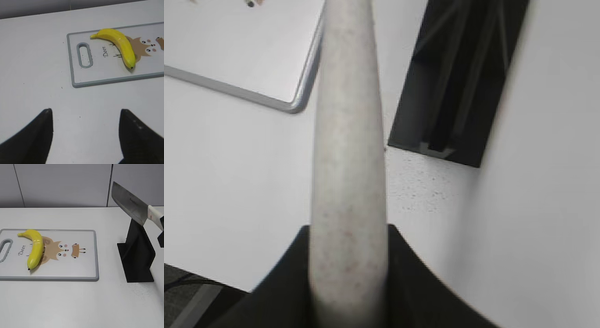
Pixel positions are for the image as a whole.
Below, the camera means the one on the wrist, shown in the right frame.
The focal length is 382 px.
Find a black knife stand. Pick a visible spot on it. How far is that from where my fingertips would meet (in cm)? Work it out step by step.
Where the fingertips would meet: at (350, 253), depth ≈ 12.1 cm
Black knife stand: at (458, 79), depth ≈ 20.8 cm
Ahead = object depth - fingertip depth = 20.8 - 12.1 = 8.7 cm
Right of the fingertips ≈ 5.7 cm
Down from the fingertips ≈ -7.6 cm
Distance = √(ahead² + right² + down²) = √(8.7² + 5.7² + (-7.6)²) = 12.9 cm
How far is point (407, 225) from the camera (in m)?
0.329
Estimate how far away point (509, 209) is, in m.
0.315
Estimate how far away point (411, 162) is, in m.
0.329
